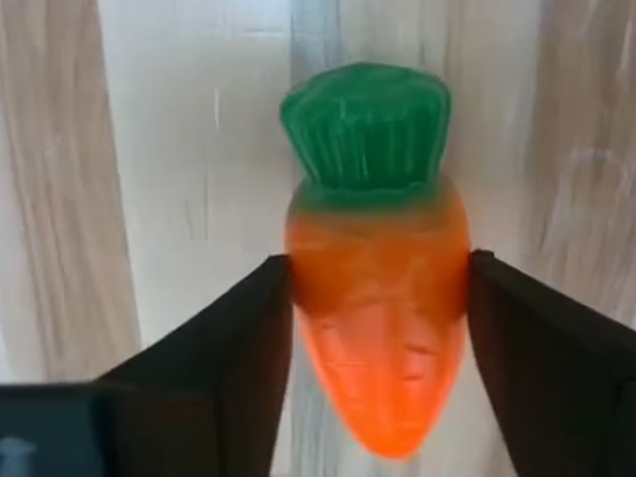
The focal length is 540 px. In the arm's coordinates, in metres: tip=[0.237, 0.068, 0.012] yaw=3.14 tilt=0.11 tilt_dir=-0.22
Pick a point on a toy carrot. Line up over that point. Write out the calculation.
Toy carrot: at (375, 223)
Spot straight below the gripper: (376, 278)
Gap right in the picture ≈ -0.001 m
Gap up in the picture ≈ 0.014 m
Picture right, in the arm's axes = (cos(yaw), sin(yaw)) = (cos(3.14), sin(3.14)) = (-1.000, 0.002)
Picture up, in the arm's axes = (-sin(yaw), cos(yaw)) = (-0.002, -1.000)
Move = gap right × picture right + gap up × picture up = -0.001 × (-1.000, 0.002) + 0.014 × (-0.002, -1.000) = (0.001, -0.014) m
Goal = tip + move = (0.237, 0.068) + (0.001, -0.014) = (0.238, 0.054) m
Distance to move = √(0.001² + (-0.014)²) = 0.014 m
Lined up before moving (within 0.02 m)? 0.014 < 0.02, so yes
